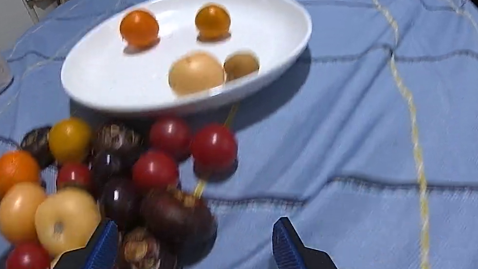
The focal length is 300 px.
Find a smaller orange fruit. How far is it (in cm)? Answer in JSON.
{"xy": [212, 21], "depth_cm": 29.0}
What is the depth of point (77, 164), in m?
0.19
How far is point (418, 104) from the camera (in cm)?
18.9
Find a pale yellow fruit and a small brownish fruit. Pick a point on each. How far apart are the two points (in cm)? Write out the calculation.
Pale yellow fruit: at (196, 73), depth ≈ 22.3 cm
Small brownish fruit: at (241, 65), depth ≈ 22.8 cm
Offset across the image ≈ 3.7 cm
Depth offset = 22.8 - 22.3 = 0.5 cm
Straight-line distance = √(offset across the image² + depth offset²) = √(3.7² + 0.5²) = 3.7 cm
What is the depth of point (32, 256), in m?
0.15
